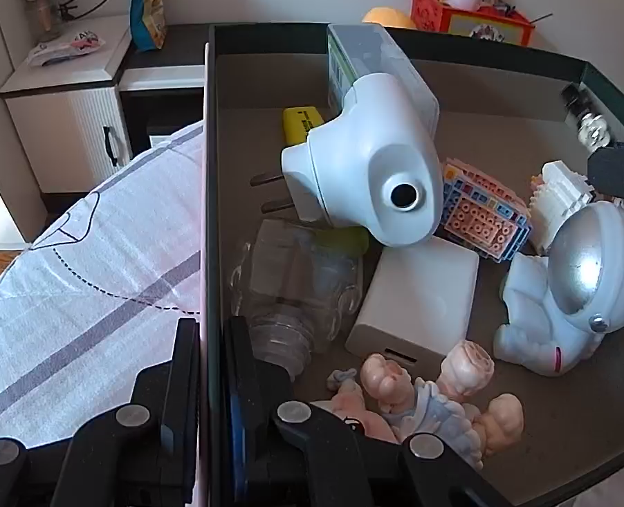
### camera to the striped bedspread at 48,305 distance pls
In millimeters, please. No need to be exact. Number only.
146

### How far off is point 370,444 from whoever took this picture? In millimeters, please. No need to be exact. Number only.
79

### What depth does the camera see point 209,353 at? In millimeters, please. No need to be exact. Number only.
93

